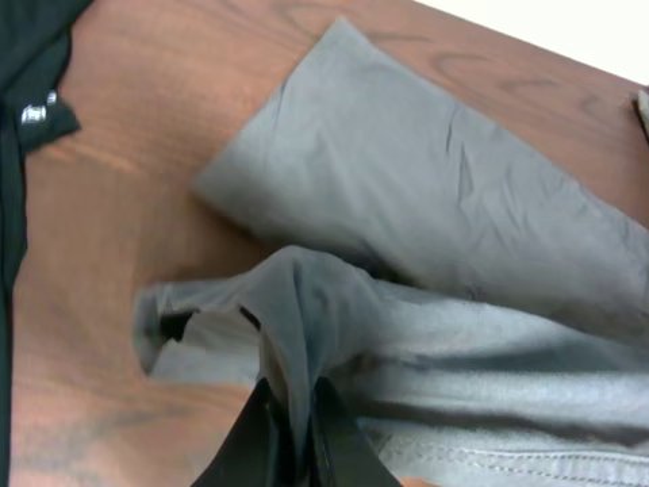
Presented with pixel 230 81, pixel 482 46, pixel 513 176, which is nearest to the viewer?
pixel 230 81

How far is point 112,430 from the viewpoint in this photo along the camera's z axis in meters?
0.291

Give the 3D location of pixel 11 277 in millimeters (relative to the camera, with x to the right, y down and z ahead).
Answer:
(-223, 25, 296)

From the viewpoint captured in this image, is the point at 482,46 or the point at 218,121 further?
the point at 482,46

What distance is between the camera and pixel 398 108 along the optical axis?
1.643ft

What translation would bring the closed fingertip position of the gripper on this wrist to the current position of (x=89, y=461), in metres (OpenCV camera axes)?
(-0.149, 0.112, 0.185)

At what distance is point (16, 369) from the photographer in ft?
0.926

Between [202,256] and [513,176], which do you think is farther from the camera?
[513,176]

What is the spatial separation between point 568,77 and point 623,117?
0.329ft

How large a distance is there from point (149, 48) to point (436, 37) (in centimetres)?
35.9

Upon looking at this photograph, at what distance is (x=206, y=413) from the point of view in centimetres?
31.7

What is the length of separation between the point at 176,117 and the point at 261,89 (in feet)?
0.310

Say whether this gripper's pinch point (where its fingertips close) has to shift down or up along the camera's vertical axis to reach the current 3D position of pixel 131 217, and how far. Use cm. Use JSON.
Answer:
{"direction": "up", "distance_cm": 5.5}

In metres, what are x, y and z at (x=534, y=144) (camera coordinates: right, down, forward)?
(0.261, -0.124, 0.565)

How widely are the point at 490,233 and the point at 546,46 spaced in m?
0.361

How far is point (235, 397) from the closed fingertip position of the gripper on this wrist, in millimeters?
255

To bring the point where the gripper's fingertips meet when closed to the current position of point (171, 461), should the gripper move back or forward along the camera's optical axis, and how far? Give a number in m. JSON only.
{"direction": "forward", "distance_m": 0.203}

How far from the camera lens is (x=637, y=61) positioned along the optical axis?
0.678m

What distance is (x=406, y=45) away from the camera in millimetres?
546

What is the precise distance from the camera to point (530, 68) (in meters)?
0.621

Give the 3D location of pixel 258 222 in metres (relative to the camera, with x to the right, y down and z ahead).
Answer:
(-0.059, -0.019, 0.387)

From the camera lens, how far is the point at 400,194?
1.494ft

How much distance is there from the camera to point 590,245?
1.689 feet

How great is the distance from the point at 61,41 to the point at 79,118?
0.234 feet

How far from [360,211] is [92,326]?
0.832 ft

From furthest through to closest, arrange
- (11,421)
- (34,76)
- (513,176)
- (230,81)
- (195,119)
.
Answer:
(513,176) → (230,81) → (195,119) → (34,76) → (11,421)

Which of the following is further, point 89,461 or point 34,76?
point 34,76
